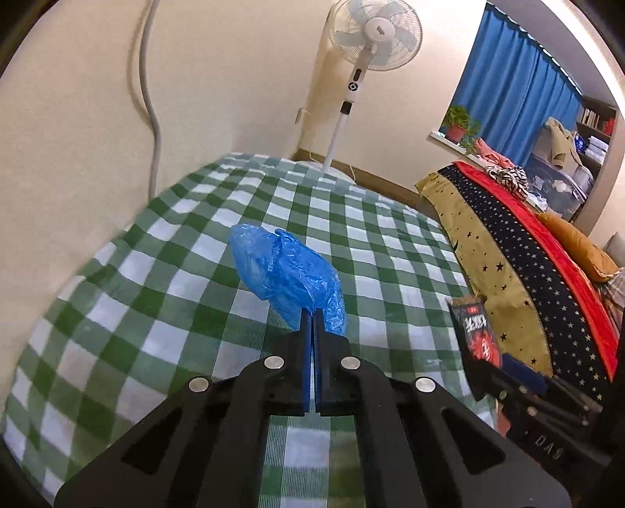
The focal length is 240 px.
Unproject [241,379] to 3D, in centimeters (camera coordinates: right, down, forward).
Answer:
(-2.3, 4.0, 6.8)

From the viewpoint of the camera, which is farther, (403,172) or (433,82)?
(403,172)

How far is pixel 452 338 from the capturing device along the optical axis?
23.9 centimetres

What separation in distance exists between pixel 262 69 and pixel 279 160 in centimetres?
23.5

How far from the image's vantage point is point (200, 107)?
0.280 metres

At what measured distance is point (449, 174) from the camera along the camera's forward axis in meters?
0.890

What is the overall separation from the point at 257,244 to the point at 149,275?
0.440 feet

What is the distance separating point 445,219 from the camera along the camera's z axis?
81.7 centimetres

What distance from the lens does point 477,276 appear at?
1.846 ft

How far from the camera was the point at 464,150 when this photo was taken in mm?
1222

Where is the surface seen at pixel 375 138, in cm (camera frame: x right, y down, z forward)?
(37.6, -70.6, 129.6)

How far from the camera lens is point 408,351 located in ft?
0.714

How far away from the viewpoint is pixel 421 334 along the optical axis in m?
0.236

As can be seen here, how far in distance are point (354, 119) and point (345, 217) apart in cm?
113.7

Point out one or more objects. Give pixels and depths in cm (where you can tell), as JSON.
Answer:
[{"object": "snack packet", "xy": [477, 326], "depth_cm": 14.9}, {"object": "green-checked tablecloth", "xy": [164, 313], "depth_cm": 17.1}, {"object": "standing fan", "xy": [371, 47]}, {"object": "grey cable", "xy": [147, 99]}, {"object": "crumpled blue plastic bag", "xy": [287, 276], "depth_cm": 12.5}]

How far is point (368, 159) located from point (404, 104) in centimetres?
42.7

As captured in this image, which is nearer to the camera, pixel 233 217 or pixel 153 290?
pixel 153 290

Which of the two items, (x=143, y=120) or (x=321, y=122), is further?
(x=321, y=122)
